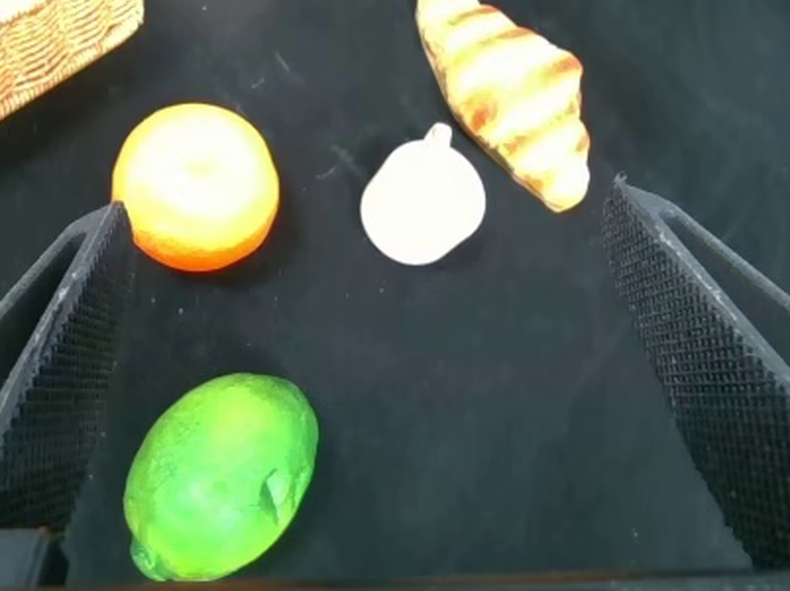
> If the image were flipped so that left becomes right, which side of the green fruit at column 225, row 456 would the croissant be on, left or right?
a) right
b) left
b)
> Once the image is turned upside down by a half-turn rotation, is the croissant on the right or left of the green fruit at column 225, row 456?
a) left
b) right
a)
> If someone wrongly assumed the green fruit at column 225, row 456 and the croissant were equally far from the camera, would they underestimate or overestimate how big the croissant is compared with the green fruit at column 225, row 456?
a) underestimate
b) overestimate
a)
